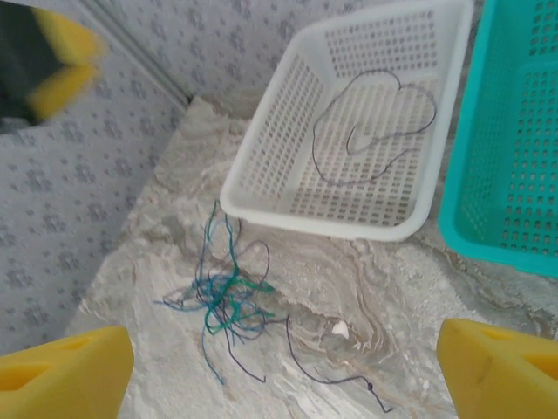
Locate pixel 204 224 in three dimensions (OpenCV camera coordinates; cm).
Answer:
(-13.3, 2.6, 60.0)

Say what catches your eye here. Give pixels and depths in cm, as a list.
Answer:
- table (418,292): 38.3 cm

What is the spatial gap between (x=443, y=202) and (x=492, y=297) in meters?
0.124

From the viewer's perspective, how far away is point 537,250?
34.6cm

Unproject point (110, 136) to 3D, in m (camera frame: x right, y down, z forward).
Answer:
(-0.373, -0.161, 0.743)

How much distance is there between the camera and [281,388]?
405mm

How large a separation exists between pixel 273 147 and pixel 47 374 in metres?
0.465

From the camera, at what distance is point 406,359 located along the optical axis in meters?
0.358

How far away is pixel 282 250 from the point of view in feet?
1.630

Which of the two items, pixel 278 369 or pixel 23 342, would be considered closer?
pixel 278 369

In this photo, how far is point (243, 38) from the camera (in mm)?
636

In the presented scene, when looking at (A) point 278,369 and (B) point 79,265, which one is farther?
(B) point 79,265

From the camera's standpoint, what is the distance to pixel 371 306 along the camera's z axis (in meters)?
0.400

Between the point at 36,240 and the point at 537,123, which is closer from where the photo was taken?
the point at 537,123

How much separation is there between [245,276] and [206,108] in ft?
1.457

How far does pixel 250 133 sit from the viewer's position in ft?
1.596

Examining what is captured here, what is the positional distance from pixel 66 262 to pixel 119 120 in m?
0.324

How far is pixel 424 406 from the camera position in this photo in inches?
13.05
